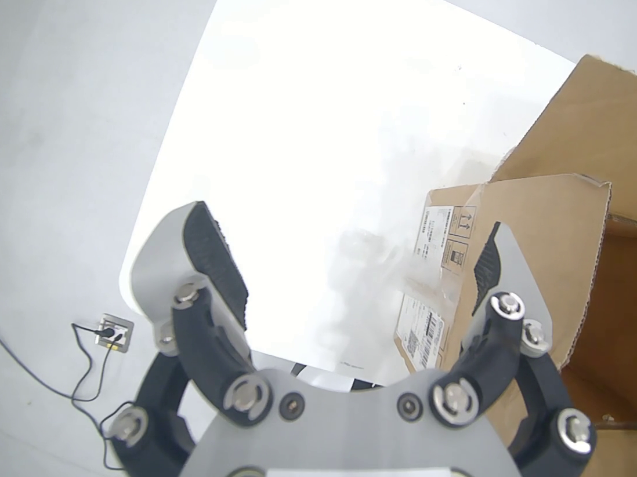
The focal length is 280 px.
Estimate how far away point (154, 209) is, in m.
0.386
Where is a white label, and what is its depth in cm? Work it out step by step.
Pixel: (419, 324)
Opposite edges: (412, 363), (425, 304)
Span in the image = √((425 − 412)² + (363 − 304)²) = 60 px
True span ≈ 7.1 cm
Distance = focal length × true span / span in the image = 280 × 7.1 / 60 = 33.1 cm
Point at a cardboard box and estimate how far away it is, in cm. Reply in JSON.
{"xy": [628, 192], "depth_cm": 26.0}
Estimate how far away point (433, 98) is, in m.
0.421
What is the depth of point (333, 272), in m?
0.413
